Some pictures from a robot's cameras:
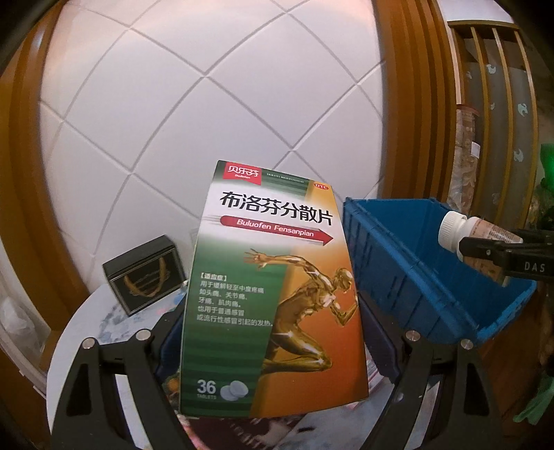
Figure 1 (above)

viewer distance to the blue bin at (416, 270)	34.1cm
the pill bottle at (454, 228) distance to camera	16.6cm
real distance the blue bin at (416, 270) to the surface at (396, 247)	8.1cm
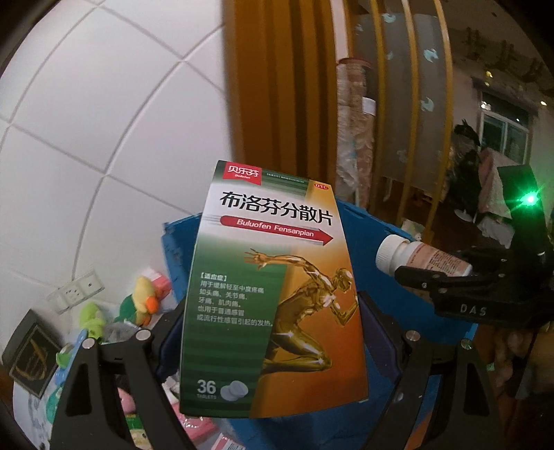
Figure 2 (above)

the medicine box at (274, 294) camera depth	9.5cm
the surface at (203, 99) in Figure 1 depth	58.6cm
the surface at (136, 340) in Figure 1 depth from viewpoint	6.4cm
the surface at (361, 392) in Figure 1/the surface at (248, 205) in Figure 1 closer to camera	The surface at (361, 392) in Figure 1
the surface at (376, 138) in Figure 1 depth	82.7cm
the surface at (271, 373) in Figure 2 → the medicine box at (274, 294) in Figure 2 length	3.6cm
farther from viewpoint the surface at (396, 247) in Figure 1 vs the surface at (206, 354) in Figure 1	The surface at (396, 247) in Figure 1
